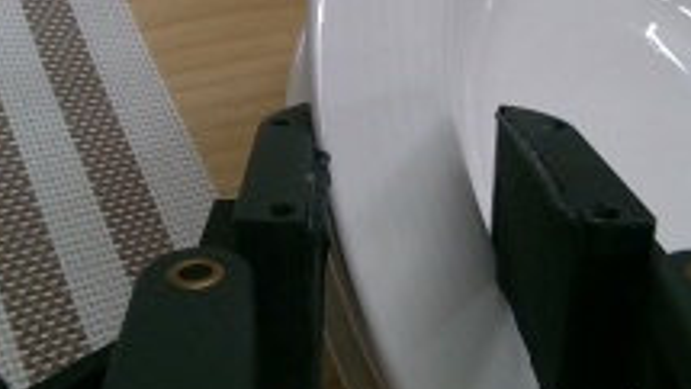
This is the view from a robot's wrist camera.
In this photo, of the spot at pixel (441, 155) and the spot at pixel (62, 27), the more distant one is the spot at pixel (62, 27).
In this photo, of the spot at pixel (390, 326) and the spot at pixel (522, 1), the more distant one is the spot at pixel (522, 1).
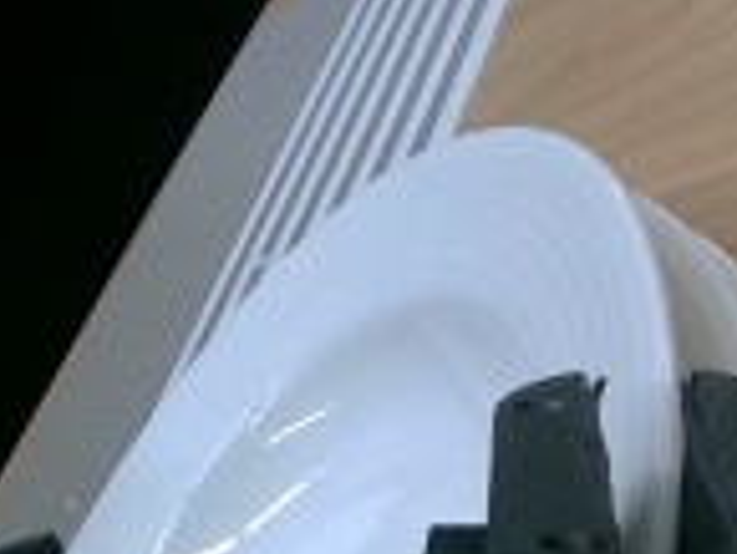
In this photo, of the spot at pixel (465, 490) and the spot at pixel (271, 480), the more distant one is the spot at pixel (271, 480).
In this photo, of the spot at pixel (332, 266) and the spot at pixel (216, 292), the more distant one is the spot at pixel (216, 292).
